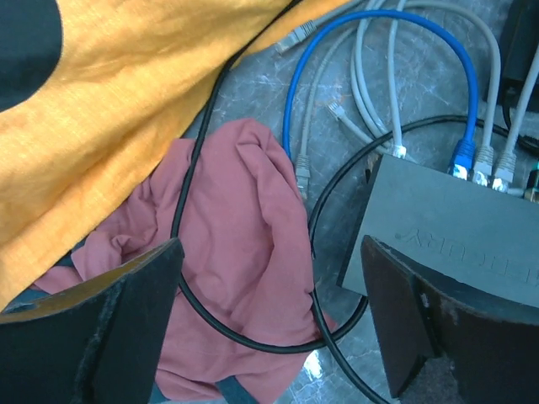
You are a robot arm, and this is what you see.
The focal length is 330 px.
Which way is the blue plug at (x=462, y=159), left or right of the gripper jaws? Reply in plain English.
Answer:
Right, as far as I can tell.
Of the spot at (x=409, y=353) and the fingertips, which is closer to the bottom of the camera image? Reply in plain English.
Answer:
The spot at (x=409, y=353) is closer to the bottom edge than the fingertips.
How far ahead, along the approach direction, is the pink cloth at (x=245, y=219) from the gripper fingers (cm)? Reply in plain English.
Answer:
About 8.4 cm.
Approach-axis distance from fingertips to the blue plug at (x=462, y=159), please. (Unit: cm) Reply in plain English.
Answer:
About 9.7 cm along the axis.
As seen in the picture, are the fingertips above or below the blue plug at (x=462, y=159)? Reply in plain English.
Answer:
In the picture, the fingertips are below the blue plug at (x=462, y=159).
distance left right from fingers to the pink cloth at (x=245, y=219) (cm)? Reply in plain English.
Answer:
It comes to 2.2 cm left.
